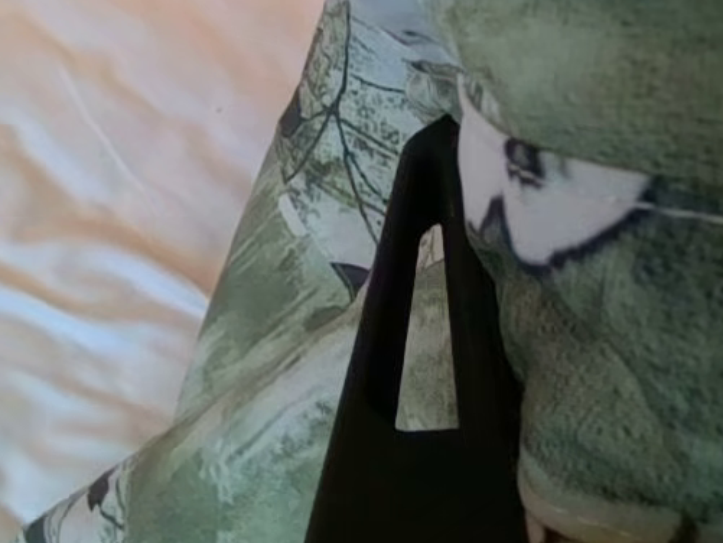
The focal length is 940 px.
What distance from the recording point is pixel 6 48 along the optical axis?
512 millimetres

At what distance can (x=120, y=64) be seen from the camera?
0.520 meters

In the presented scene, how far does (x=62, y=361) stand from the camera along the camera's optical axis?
1.447ft

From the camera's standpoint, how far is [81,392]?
1.435 ft

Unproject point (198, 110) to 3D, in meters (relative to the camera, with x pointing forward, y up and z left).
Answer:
(0.514, 0.090, 0.089)

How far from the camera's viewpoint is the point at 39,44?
0.516 metres

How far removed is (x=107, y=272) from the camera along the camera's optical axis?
18.26 inches

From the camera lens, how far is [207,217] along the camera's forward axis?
19.15 inches

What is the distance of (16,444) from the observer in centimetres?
42.2

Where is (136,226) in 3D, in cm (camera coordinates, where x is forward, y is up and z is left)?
(47.7, 2.4, 11.3)

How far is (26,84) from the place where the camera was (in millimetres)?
503
